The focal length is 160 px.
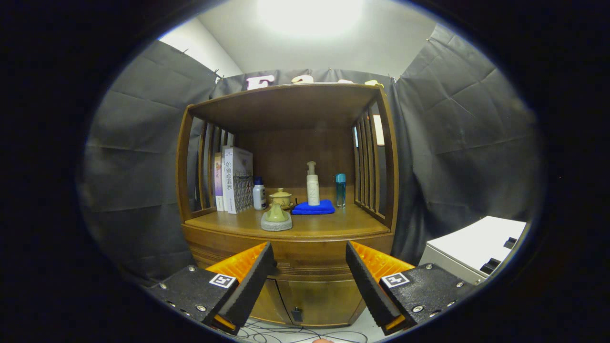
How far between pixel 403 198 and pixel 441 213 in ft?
1.115

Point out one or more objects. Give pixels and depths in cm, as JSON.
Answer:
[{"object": "small green teapot", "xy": [276, 213], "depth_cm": 36.7}, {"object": "wooden cabinet", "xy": [290, 248], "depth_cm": 29.0}, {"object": "white bottle", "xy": [259, 194], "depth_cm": 59.8}, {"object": "countertop", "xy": [333, 226], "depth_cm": 37.1}, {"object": "drawer", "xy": [309, 259], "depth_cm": 28.8}, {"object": "pump bottle", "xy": [312, 184], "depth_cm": 66.9}]

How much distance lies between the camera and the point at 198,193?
89.5cm

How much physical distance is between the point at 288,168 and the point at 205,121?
1.514ft

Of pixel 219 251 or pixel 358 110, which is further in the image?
pixel 358 110

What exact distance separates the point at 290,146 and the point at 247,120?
0.286 meters

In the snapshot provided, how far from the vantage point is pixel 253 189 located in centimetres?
60.2

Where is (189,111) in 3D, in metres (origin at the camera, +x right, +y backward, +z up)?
(-0.392, -0.350, 0.250)

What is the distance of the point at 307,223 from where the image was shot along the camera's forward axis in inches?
15.72

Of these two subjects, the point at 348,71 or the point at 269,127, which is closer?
the point at 269,127

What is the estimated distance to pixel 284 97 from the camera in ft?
1.248

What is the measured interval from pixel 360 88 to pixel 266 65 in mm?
2204

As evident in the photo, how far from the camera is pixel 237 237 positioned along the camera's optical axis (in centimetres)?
30.0

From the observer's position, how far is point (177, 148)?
0.334m

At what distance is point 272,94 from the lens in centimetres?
35.5

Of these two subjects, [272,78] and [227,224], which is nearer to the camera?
[227,224]

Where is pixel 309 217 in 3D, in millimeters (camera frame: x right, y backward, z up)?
(-2, -457, -139)

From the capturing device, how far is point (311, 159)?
75.7 centimetres
